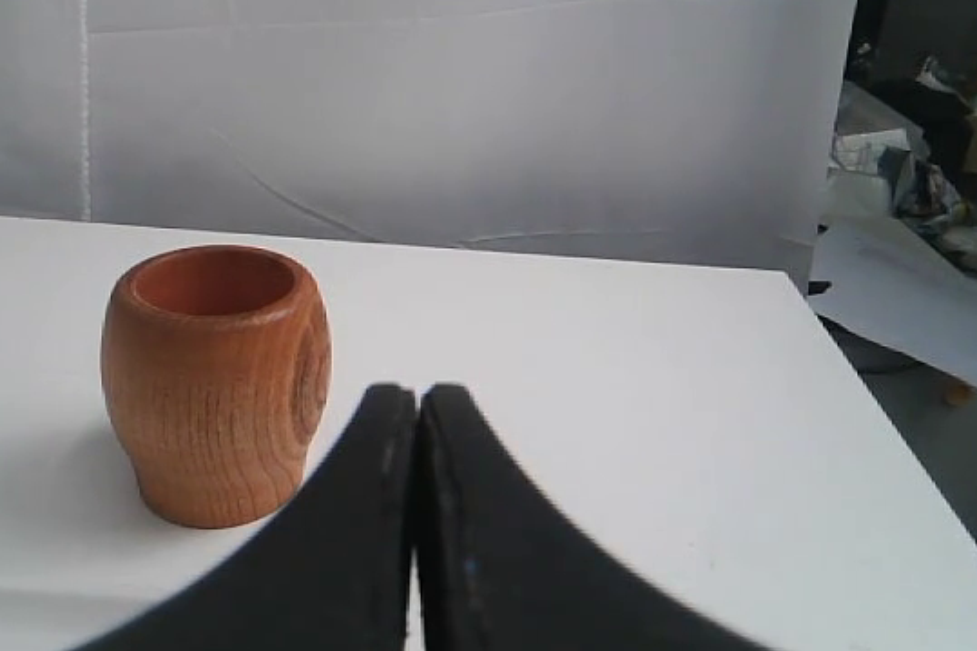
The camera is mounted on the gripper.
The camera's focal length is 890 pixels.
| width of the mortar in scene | 105 mm |
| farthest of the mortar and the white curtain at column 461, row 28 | the white curtain |
